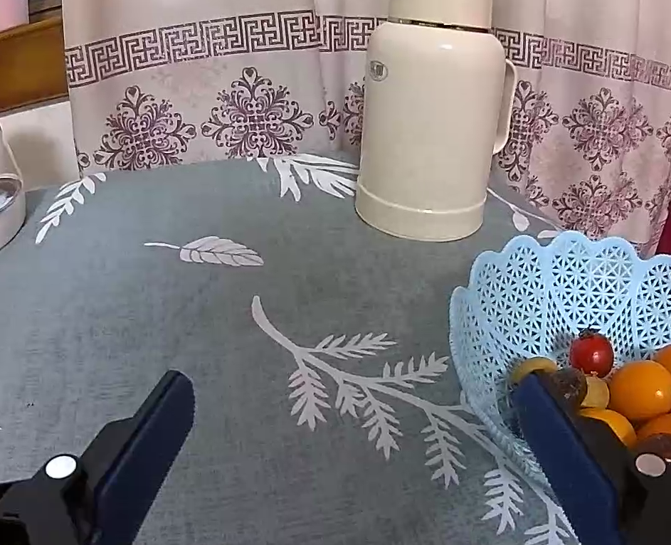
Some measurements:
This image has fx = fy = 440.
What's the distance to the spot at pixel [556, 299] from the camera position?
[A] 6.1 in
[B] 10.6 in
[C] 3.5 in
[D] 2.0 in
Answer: [B]
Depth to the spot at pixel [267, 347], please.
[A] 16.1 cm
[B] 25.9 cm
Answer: [B]
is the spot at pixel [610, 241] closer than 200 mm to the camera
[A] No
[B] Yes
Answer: [A]
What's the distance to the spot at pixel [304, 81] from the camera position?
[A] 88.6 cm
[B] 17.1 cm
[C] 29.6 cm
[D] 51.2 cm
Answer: [D]
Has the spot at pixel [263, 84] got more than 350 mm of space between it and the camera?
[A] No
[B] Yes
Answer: [B]
